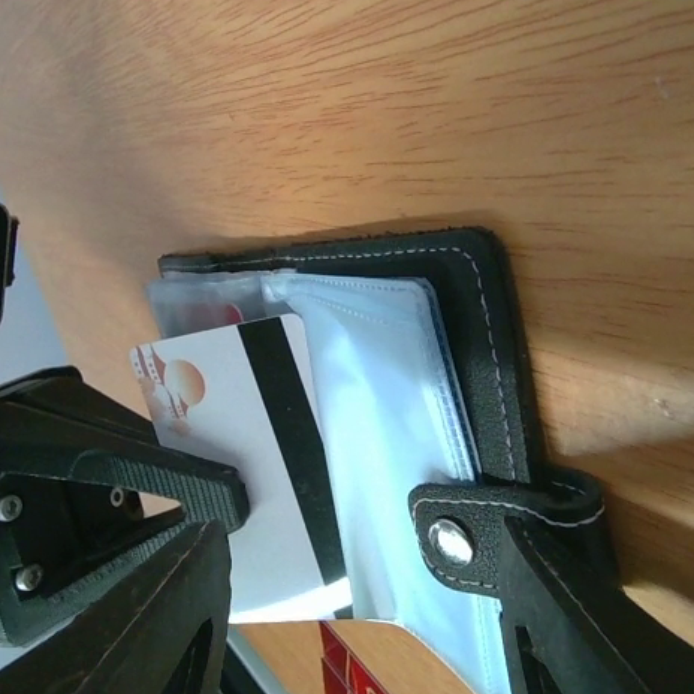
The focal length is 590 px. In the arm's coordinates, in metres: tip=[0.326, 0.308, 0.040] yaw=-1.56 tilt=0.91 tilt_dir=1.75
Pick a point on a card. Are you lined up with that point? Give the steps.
Card: pixel (231, 392)
Going straight down, the gripper lands at: (441, 502)
Error right in the image ≈ -0.064 m
Error up in the image ≈ -0.011 m, ignoring height (the point only appears above the landing spot because of the viewpoint)
Image right, in the arm's axes = (cos(yaw), sin(yaw)) = (cos(-1.56), sin(-1.56)) = (0.011, -1.000)
Image up, in the arm's axes = (-sin(yaw), cos(yaw)) = (1.000, 0.011)
Move = error right × image right + error up × image up = -0.064 × (0.011, -1.000) + (-0.011) × (1.000, 0.011) = (-0.012, 0.064) m
New position = tip + move = (0.326, 0.308) + (-0.012, 0.064) = (0.314, 0.372) m
Length of the move = √((-0.012)² + 0.064²) = 0.065 m
Lined up (within 0.02 m)? 0.065 ≥ 0.02, so no
